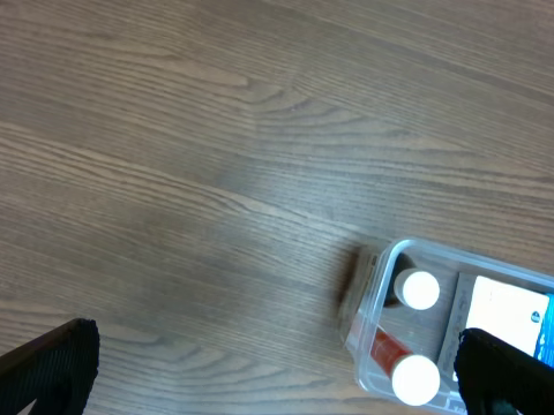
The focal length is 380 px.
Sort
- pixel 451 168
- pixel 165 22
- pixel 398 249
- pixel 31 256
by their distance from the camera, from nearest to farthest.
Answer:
pixel 398 249 → pixel 31 256 → pixel 165 22 → pixel 451 168

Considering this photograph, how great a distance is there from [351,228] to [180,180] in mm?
188

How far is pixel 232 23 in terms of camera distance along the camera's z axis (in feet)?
1.319

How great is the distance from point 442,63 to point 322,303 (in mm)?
301

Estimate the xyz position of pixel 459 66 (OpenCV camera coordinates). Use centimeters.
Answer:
(20.9, -16.2, 42.7)

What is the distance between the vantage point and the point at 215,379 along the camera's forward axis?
38.3 cm

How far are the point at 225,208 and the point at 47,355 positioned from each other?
0.318m

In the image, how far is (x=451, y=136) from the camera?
0.422m

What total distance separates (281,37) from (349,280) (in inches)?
10.77

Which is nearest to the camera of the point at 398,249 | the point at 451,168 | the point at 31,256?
the point at 398,249

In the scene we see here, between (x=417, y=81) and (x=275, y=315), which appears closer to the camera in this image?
(x=275, y=315)

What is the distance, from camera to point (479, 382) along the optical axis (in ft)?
0.277

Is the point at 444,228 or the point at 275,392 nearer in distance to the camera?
the point at 275,392

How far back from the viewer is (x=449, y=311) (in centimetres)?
41.2

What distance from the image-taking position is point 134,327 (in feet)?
1.238

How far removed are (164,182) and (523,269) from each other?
40.5 centimetres

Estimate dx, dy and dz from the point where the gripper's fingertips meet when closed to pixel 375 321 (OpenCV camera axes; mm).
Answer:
(84, 61, 219)

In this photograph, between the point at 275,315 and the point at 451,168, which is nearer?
the point at 275,315

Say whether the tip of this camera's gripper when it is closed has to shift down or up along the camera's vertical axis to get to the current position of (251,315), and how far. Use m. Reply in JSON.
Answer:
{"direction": "down", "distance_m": 0.078}

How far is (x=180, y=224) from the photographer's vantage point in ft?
1.268

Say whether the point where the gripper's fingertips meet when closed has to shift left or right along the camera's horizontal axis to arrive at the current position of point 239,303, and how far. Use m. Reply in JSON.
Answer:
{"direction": "left", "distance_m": 0.038}

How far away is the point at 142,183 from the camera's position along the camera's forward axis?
384 millimetres

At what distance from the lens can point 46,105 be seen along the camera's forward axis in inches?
14.88

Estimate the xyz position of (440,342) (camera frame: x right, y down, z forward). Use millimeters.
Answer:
(180, 150, 410)

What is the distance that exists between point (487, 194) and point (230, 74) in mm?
316

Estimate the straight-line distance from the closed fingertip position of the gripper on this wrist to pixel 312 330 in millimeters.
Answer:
318

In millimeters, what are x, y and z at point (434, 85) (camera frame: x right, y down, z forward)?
(178, -137, 422)
